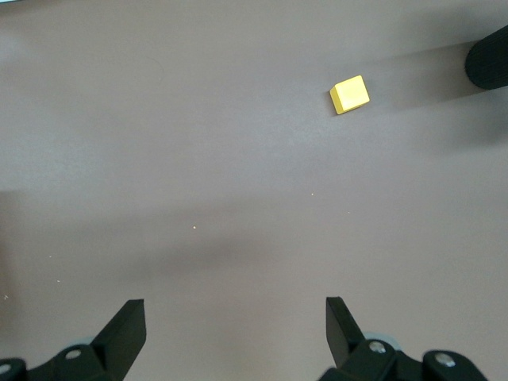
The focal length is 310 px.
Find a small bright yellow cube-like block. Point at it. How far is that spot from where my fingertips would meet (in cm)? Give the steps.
Where the fingertips would meet: pixel (235, 303), depth ≈ 16.4 cm
Small bright yellow cube-like block: pixel (350, 95), depth ≈ 54.5 cm
Forward = object depth - fingertip depth = 54.5 - 16.4 = 38.1 cm
Right of the fingertips ≈ 17.9 cm
Down from the fingertips ≈ -23.1 cm
Straight-line distance = √(forward² + right² + down²) = √(38.1² + 17.9² + (-23.1)²) = 48.0 cm
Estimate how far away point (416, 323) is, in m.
0.634
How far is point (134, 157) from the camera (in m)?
0.612
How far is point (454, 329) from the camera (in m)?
0.633
